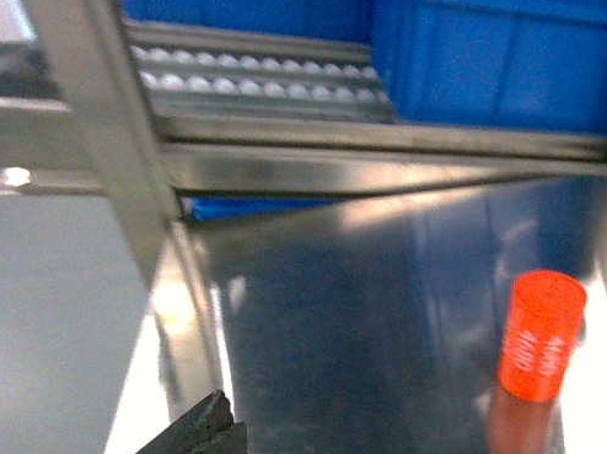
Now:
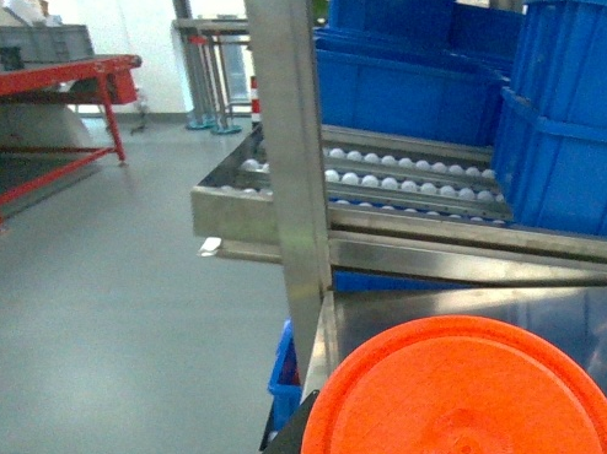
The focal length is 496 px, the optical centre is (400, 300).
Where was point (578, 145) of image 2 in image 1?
[459, 15]
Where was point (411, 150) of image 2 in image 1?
[275, 51]
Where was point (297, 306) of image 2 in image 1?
[141, 245]
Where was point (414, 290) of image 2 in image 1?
[284, 210]
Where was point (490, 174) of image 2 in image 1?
[371, 73]
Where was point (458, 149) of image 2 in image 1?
[333, 47]
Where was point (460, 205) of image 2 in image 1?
[336, 108]
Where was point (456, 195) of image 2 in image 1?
[331, 98]
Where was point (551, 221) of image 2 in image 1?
[438, 115]
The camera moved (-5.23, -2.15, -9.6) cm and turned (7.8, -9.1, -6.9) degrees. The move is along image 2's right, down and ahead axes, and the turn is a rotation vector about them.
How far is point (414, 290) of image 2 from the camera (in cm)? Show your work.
Match in image 1: (284, 210)
Lens distortion: small
With the camera's turn undone = (284, 210) rotated by (-7.8, 9.1, 6.9) degrees = (373, 272)
Disparity in x = 373 − 414 = -41 px
Pixels from centre = 373 − 400 = -27 px
Depth = (focal length × move right − pixels from centre × move ahead) ÷ disparity = (496 × (-5.23) − (-27) × (-9.6)) ÷ (-41) = (-2594.08 − 259.2) ÷ (-41) = -2853.28 ÷ (-41) = 69.6 cm
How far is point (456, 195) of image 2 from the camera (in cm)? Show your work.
Match in image 1: (331, 98)
Lens distortion: small
With the camera's turn undone = (331, 98) rotated by (-7.8, 9.1, 6.9) degrees = (431, 172)
Disparity in x = 431 − 456 = -25 px
Pixels from centre = 431 − 400 = 31 px
Depth = (focal length × move right − pixels from centre × move ahead) ÷ disparity = (496 × (-5.23) − 31 × (-9.6)) ÷ (-25) = (-2594.08 − (-297.6)) ÷ (-25) = -2296.48 ÷ (-25) = 91.9 cm
